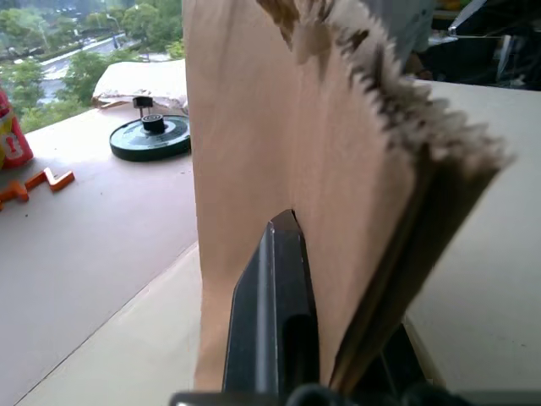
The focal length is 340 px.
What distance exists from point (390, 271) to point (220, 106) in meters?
0.100

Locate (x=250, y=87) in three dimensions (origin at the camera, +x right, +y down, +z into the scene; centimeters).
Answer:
(-0.7, -4.4, 12.3)

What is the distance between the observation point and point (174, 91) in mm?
518

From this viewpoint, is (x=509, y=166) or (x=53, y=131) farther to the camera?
(x=53, y=131)

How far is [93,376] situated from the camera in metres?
0.177

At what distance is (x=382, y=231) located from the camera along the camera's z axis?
0.052 m

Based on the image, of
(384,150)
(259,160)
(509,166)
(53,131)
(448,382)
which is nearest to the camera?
(384,150)

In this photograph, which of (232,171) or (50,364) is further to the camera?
(50,364)

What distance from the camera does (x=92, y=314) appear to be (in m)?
0.212

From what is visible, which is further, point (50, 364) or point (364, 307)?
point (50, 364)

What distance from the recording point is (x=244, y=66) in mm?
124

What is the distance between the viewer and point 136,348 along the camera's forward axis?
0.623 feet

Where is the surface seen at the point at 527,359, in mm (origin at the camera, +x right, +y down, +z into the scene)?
(137, 81, 178)

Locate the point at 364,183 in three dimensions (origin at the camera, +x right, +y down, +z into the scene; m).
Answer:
(0.016, -0.004, 0.056)

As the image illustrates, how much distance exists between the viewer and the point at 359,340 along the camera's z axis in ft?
0.206

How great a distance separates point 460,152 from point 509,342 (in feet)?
0.642

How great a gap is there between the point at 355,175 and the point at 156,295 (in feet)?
0.642

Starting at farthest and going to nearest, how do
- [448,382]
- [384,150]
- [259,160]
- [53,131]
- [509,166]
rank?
[53,131] > [509,166] > [448,382] > [259,160] > [384,150]

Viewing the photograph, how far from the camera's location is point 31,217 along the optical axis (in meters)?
0.313

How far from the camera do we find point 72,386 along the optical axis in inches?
6.86

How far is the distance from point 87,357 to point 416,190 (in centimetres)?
20.6

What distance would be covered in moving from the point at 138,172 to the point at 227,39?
0.281 metres

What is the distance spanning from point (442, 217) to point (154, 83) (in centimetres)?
57.9
